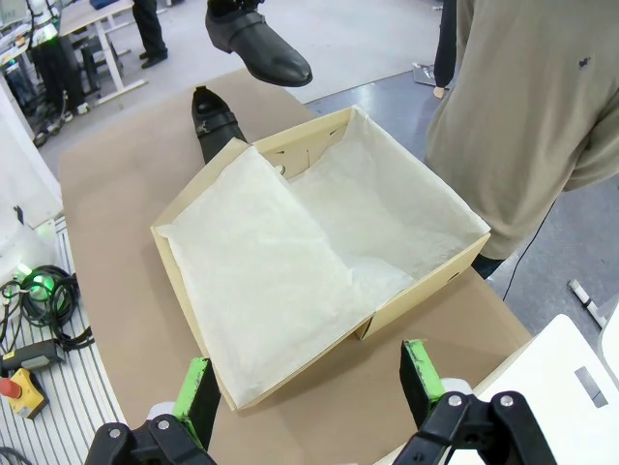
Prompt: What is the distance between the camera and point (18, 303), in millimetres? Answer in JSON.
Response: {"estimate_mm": 672}

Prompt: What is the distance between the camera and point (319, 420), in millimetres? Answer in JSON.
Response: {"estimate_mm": 425}

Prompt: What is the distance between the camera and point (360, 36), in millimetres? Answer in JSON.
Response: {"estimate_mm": 2411}

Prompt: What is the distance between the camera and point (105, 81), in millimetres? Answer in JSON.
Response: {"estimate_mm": 2471}

